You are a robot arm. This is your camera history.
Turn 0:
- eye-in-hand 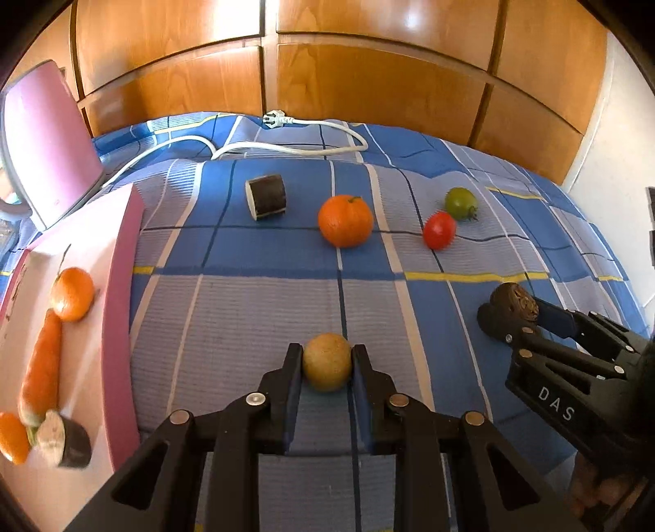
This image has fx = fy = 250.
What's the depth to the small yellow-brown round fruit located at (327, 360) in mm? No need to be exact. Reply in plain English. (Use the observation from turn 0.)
The camera sees the small yellow-brown round fruit located at (327, 360) at a depth of 106 mm.

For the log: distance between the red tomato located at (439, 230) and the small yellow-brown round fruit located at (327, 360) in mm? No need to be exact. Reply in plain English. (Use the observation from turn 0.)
Straight-line distance, the red tomato located at (439, 230) to the small yellow-brown round fruit located at (327, 360): 129 mm.

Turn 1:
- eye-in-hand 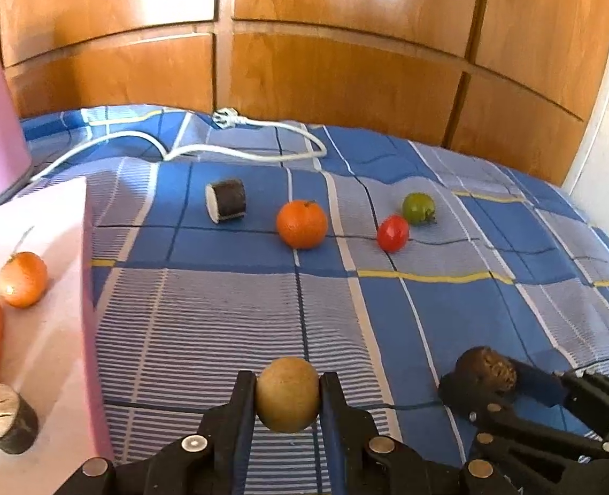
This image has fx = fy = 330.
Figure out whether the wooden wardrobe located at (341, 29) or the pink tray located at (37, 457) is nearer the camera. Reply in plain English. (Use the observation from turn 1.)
Comparing the pink tray located at (37, 457) and the wooden wardrobe located at (341, 29), the smaller distance from the camera belongs to the pink tray.

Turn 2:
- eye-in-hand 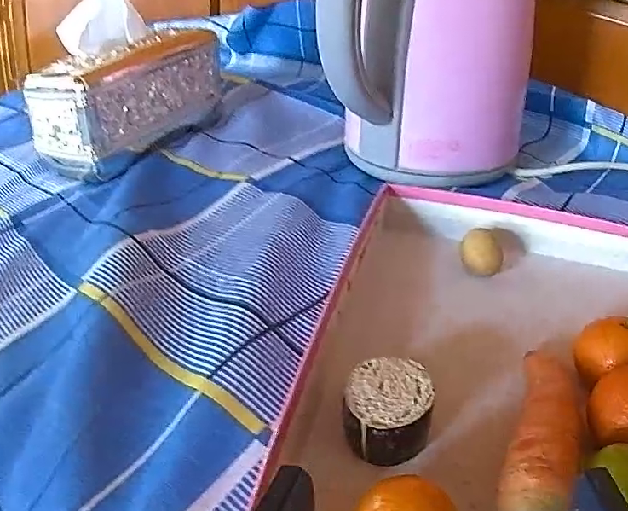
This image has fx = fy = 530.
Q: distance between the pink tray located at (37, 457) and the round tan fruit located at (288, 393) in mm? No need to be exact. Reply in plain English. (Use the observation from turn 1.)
The pink tray located at (37, 457) and the round tan fruit located at (288, 393) sit about 134 mm from each other.

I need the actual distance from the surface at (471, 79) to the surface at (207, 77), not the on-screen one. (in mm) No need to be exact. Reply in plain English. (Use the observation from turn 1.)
The 3D distance between the surface at (471, 79) and the surface at (207, 77) comes to 415 mm.

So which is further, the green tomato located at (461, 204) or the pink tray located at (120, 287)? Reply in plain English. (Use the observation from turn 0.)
Of the pair the green tomato located at (461, 204) and the pink tray located at (120, 287), the one farther out is the green tomato.

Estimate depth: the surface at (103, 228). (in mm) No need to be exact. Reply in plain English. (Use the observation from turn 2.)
The distance between the lens and the surface at (103, 228) is 341 mm.

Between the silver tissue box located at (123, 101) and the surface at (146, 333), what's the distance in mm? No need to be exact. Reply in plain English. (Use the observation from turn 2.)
The direct distance between the silver tissue box located at (123, 101) and the surface at (146, 333) works out to 246 mm.

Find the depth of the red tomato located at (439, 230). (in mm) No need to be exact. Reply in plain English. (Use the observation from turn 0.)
Measured from the camera, the red tomato located at (439, 230) is 171 mm away.

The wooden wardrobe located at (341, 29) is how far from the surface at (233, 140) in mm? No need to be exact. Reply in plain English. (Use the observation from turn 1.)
Measured point to point, the surface at (233, 140) and the wooden wardrobe located at (341, 29) are 231 mm apart.

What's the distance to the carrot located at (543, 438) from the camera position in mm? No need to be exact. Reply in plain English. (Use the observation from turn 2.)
The camera is separated from the carrot located at (543, 438) by 162 mm.

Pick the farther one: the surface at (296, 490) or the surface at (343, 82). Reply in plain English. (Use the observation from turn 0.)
Out of the surface at (296, 490) and the surface at (343, 82), the one further from the camera is the surface at (343, 82).

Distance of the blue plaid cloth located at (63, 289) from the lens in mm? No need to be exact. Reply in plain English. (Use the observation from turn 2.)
The range from the camera to the blue plaid cloth located at (63, 289) is 295 mm.

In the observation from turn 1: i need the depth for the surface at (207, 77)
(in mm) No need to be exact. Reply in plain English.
The surface at (207, 77) has a depth from the camera of 413 mm.

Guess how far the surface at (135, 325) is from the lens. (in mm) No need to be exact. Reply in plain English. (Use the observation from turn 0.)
From the look of it, the surface at (135, 325) is 122 mm from the camera.

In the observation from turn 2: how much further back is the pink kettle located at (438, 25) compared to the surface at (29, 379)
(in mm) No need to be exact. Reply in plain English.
Relative to the camera, the pink kettle located at (438, 25) is deeper than the surface at (29, 379) by 79 mm.

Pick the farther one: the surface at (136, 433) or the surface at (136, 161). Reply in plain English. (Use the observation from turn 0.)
Between the surface at (136, 433) and the surface at (136, 161), the greater distance from the camera belongs to the surface at (136, 161).

